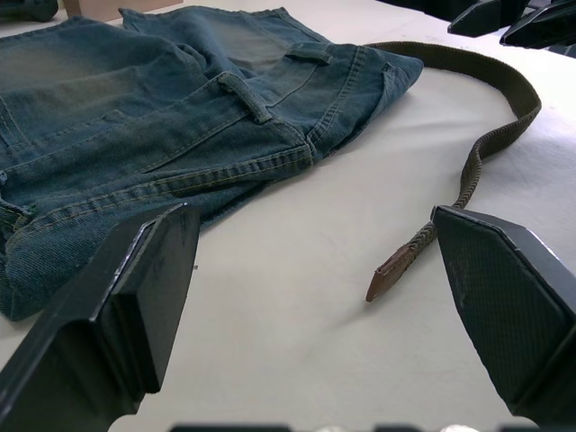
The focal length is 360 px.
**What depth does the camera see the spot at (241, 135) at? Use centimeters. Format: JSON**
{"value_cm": 28}

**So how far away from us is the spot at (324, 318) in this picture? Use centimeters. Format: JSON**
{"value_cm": 19}

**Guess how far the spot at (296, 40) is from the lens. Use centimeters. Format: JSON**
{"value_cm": 51}

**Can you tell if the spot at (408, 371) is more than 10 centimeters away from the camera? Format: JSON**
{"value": true}

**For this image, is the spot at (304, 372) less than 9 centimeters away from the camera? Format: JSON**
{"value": false}

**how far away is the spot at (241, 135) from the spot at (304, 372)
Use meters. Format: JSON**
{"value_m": 0.18}

